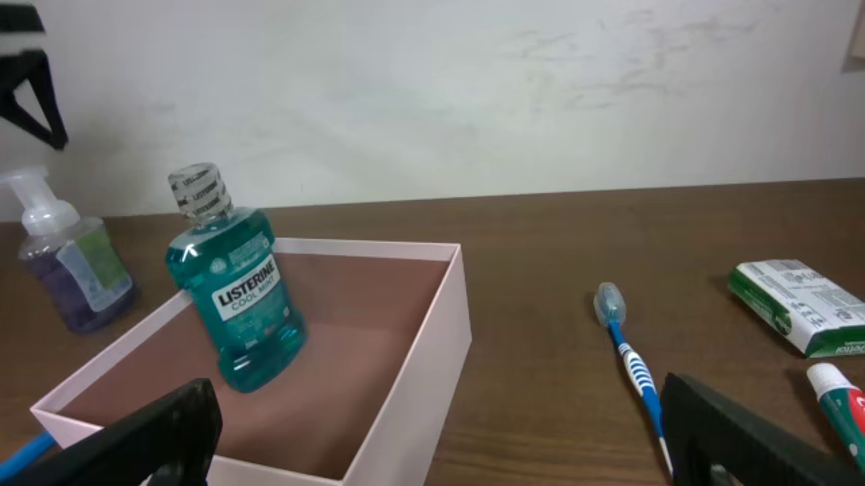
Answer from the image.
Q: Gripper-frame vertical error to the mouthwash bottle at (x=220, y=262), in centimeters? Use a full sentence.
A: The gripper's vertical error to the mouthwash bottle at (x=220, y=262), expressed in its own frame, is 6.6 cm down.
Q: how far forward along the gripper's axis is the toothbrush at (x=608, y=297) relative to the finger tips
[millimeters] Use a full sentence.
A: Projected onto the approach axis, the distance from the fingertips to the toothbrush at (x=608, y=297) comes to 236 mm.
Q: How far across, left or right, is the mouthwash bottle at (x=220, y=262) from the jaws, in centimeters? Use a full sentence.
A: The off-center distance of the mouthwash bottle at (x=220, y=262) from the gripper centerline is 14.3 cm left.
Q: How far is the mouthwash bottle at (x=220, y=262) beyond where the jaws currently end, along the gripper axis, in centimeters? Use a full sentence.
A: Projected onto the approach axis, the distance from the fingertips to the mouthwash bottle at (x=220, y=262) comes to 19.2 cm.
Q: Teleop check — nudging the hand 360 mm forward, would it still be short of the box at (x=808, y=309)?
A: Nope.
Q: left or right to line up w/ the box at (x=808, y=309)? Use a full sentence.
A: In this image, the box at (x=808, y=309) sits on the gripper's right.
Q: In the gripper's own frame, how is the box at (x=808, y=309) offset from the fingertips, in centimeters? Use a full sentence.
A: In the tool frame, the offset from the fingertips to the box at (x=808, y=309) is 26.6 cm right, 9.9 cm down and 18.8 cm forward.
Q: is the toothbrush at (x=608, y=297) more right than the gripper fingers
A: Yep.
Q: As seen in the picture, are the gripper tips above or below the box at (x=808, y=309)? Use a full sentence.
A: In the picture, the gripper tips are below the box at (x=808, y=309).
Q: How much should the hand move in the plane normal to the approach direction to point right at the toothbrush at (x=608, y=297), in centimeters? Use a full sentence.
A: To center the toothbrush at (x=608, y=297) on the tool axis, the gripper moves 14.6 cm right and 12.0 cm down.
